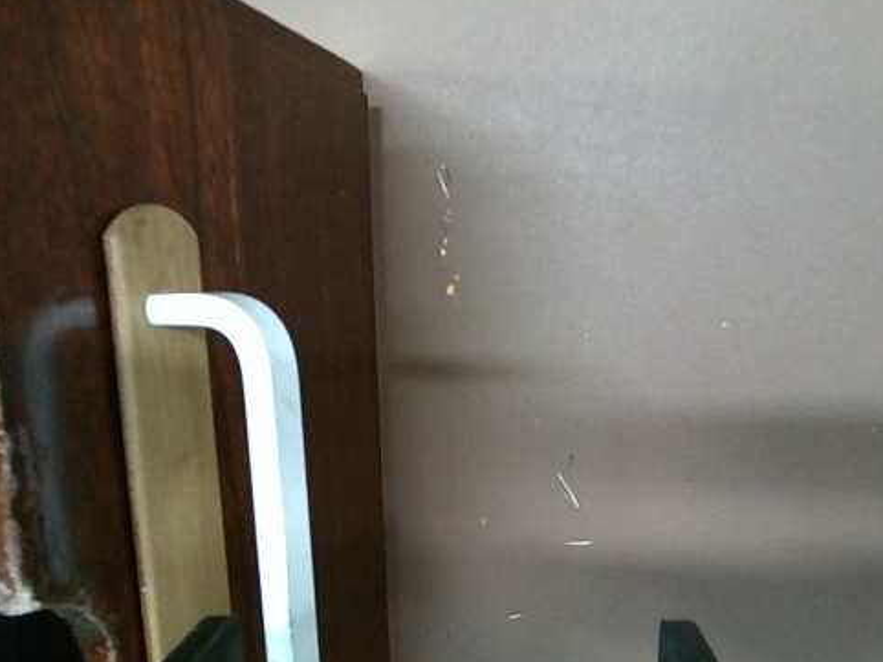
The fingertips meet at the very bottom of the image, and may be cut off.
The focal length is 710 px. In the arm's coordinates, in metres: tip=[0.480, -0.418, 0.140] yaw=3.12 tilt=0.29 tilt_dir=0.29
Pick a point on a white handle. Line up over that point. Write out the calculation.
White handle: at (257, 332)
Spot straight below the gripper: (567, 452)
Offset right in the picture ≈ -0.043 m
Offset up in the picture ≈ 0.070 m
Picture right, in the arm's axes = (cos(yaw), sin(yaw)) = (cos(3.12), sin(3.12)) = (-1.000, 0.022)
Picture up, in the arm's axes = (-sin(yaw), cos(yaw)) = (-0.022, -1.000)
Move = offset right × picture right + offset up × picture up = -0.043 × (-1.000, 0.022) + 0.070 × (-0.022, -1.000) = (0.041, -0.071) m
New position = tip + move = (0.480, -0.418) + (0.041, -0.071) = (0.521, -0.489) m
Length of the move = √(0.041² + (-0.071)²) = 0.082 m
Already lined up (within 0.02 m)? 0.082 ≥ 0.02, so no
